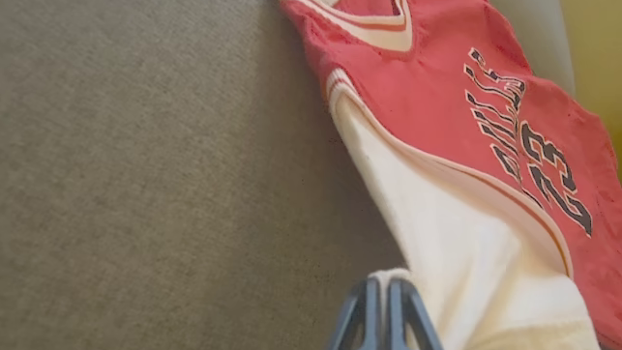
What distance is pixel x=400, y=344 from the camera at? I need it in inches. Approximately 3.1 in.
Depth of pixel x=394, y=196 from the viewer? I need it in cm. Approximately 17.2 cm.
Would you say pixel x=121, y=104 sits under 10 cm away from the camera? No.
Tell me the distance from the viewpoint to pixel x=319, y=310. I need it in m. Approximately 0.180 m.
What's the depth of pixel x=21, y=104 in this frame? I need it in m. Approximately 0.146 m.
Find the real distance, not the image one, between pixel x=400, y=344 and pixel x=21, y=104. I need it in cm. Approximately 12.6 cm.
